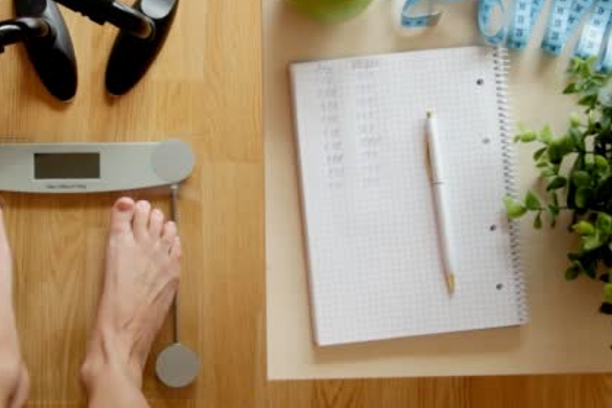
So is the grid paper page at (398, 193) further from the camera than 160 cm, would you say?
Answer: No
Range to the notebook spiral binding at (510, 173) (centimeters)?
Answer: Approximately 83.8 cm.
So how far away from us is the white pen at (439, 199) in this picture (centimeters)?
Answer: Somewhere near 82.7 cm.
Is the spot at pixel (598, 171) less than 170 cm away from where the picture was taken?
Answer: Yes
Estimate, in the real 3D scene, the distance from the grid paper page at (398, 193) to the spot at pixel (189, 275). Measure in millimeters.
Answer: My estimate is 169 mm.
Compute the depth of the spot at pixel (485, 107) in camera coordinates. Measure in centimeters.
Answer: Around 83.8 cm.
